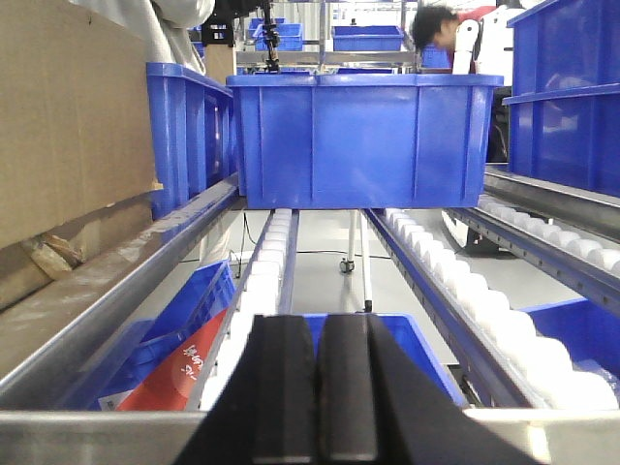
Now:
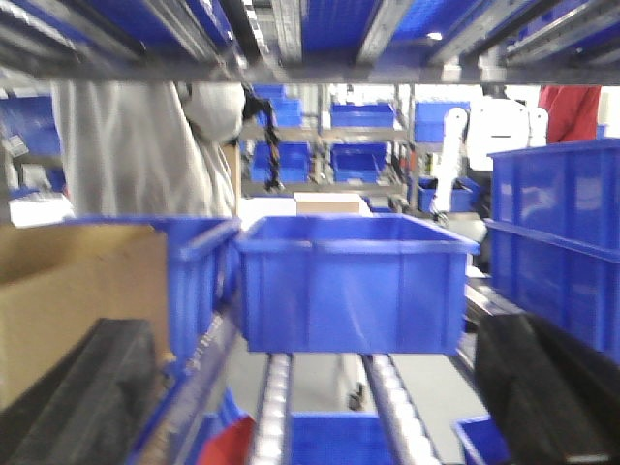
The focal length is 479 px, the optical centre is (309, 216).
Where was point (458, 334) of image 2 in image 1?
[471, 179]
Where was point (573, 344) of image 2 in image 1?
on the gripper
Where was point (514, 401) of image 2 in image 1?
on the gripper
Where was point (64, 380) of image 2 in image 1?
on the gripper
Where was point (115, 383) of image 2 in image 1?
on the gripper
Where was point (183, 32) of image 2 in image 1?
out of view
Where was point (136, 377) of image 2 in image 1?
on the gripper
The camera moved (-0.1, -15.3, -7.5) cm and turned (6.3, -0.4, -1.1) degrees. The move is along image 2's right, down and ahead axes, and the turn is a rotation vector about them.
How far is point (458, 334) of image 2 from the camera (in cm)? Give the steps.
In image 1: (471, 179)
Lens distortion: small
Without the rotation = (471, 179) rotated by (-6.3, 0.4, 1.1) degrees = (475, 235)
Parallax in y = 235 - 334 = -99 px
Pixels from centre = 235 - 216 = 19 px
Depth = (focal length * move down - pixels from centre * move ahead) / parallax = (479 * (-15.3) - 19 * (-7.5)) / (-99) = (-7328.7 - (-142.5)) / (-99) = -7186.2 / (-99) = 72.6 cm
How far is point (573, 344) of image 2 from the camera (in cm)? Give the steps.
In image 1: it moves with the camera, so can't triangulate
Depth by eye ~ 10.3 cm
